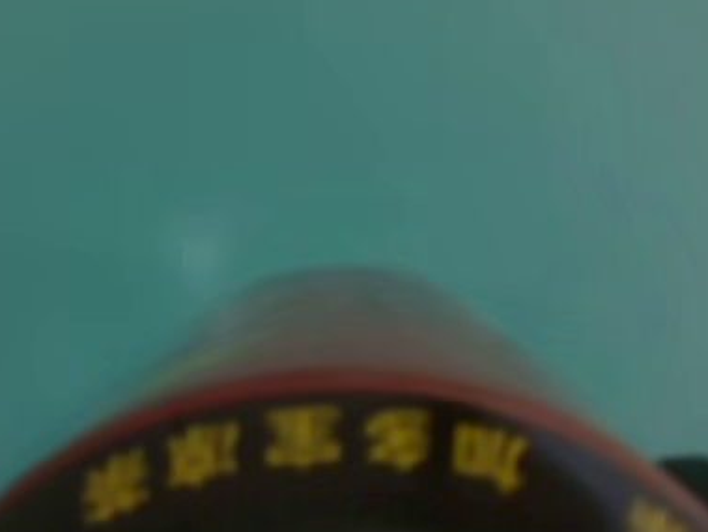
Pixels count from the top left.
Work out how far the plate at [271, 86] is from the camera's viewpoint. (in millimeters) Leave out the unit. 183
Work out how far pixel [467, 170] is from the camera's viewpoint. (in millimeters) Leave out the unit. 180
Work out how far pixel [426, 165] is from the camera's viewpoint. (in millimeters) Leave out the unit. 180
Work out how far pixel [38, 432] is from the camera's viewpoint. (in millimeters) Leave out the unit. 174
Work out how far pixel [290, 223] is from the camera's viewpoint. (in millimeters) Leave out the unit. 179
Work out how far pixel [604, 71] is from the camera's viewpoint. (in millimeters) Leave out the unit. 182
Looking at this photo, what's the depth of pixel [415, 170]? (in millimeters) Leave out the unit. 180
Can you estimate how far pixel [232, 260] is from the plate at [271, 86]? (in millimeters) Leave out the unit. 29
